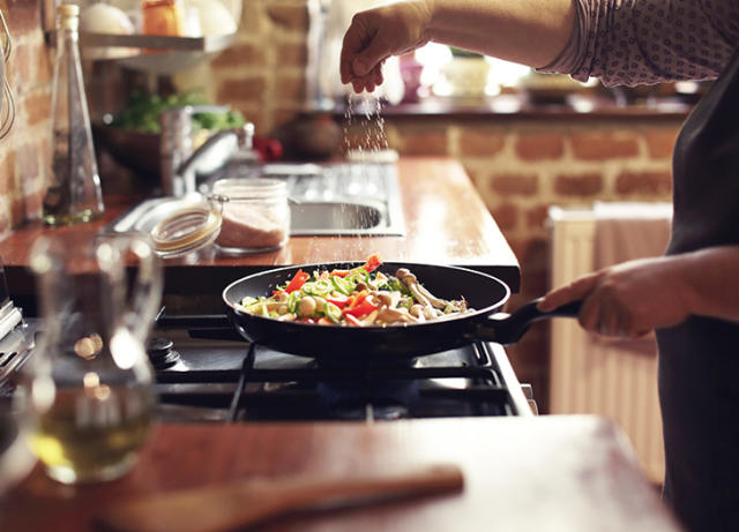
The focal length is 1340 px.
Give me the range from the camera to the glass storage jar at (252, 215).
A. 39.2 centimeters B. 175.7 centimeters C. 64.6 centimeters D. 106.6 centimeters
B
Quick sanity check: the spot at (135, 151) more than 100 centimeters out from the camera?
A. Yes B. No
A
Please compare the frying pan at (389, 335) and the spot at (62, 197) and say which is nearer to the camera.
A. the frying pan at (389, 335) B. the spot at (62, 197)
A
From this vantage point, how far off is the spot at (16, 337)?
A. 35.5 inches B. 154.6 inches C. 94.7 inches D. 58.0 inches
D
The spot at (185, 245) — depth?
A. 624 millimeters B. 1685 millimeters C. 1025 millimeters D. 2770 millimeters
B
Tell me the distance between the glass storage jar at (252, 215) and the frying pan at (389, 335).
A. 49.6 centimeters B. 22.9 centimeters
A
